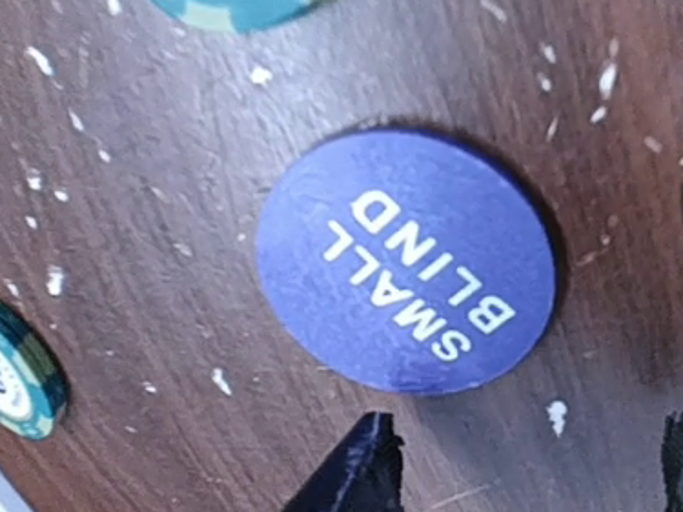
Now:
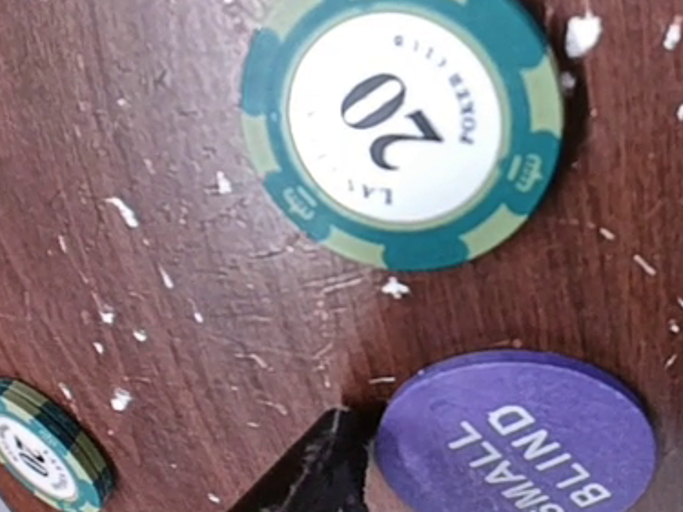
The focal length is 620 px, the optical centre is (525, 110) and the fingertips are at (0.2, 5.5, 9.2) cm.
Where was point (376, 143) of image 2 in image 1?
out of view
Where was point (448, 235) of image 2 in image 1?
out of view
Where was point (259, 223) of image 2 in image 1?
[144, 35]
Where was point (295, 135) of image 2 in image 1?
out of view
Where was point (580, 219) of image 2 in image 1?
out of view
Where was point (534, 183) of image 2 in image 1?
out of view
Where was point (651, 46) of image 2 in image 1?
out of view
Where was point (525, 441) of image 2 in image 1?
[398, 240]
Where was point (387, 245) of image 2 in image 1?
[232, 7]
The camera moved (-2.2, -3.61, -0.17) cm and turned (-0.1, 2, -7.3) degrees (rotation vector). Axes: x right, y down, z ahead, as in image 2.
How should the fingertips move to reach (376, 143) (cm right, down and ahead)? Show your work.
Match in image 1: out of view, so can't triangulate
Estimated depth ≈ 7.2 cm
Right of the camera = (x - centre x) * depth / focal length = (376 - 525) * 7.2 / 620 = -1.7 cm
Down from the camera = (y - centre y) * depth / focal length = (143 - 110) * 7.2 / 620 = 0.4 cm
Offset = (right, down, depth) - fingertips = (-1.7, 0.4, 7.2) - (0.2, 5.5, 9.2) = (-1.9, -5.1, -2.0) cm
Between the fingers? no
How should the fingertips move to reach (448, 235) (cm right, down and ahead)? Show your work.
Match in image 1: out of view, so can't triangulate
Estimated depth ≈ 7.5 cm
Right of the camera = (x - centre x) * depth / focal length = (448 - 525) * 7.5 / 620 = -0.9 cm
Down from the camera = (y - centre y) * depth / focal length = (235 - 110) * 7.5 / 620 = 1.5 cm
Offset = (right, down, depth) - fingertips = (-0.9, 1.5, 7.5) - (0.2, 5.5, 9.2) = (-1.1, -4.0, -1.7) cm
Between the fingers? no
